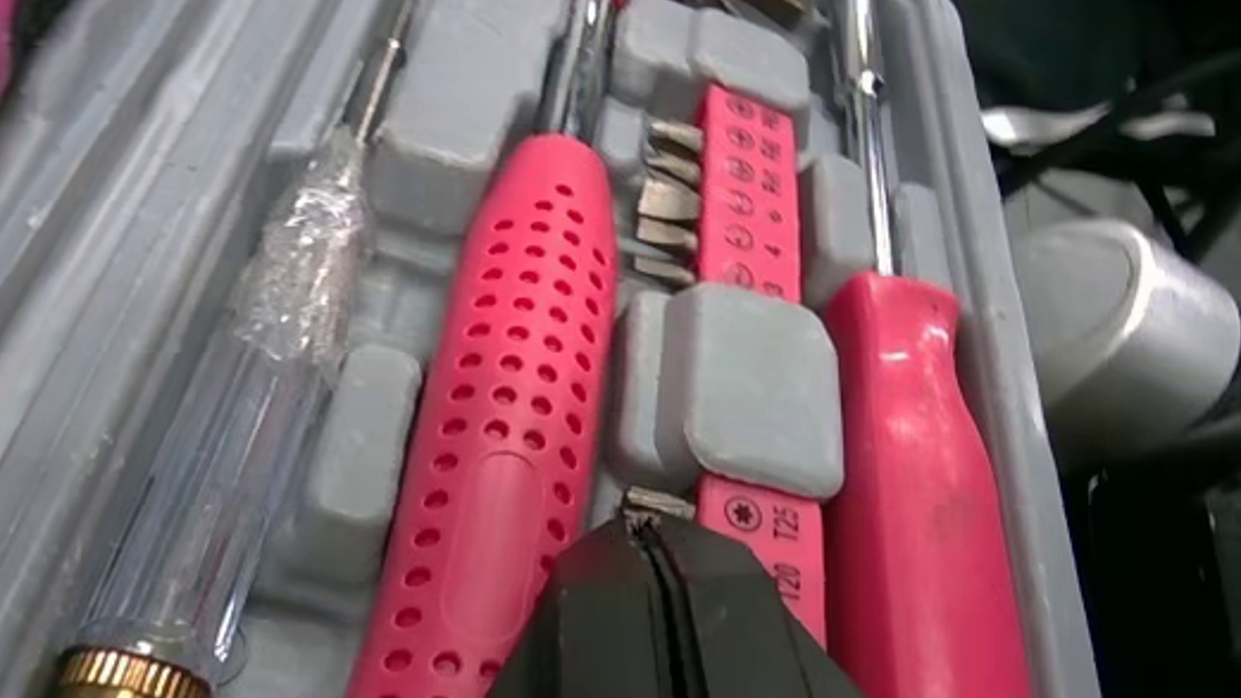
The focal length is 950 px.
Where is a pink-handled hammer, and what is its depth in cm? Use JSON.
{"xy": [496, 453], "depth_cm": 10.0}
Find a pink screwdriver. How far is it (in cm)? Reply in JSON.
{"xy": [946, 611], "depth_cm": 9.9}
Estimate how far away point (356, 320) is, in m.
0.12
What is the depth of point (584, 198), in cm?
12.6
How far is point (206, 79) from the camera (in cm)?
11.8
